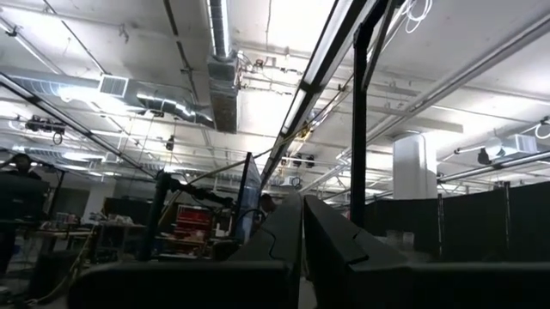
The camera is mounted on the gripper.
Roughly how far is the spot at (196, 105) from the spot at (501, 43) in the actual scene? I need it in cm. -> 344.9 centimeters
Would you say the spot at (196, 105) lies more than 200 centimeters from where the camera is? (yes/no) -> yes
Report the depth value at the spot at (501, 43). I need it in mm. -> 2369 millimeters
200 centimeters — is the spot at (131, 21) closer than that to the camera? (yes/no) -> no
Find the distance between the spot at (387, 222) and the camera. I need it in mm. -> 3361 millimeters
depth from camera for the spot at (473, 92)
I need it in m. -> 3.257 meters
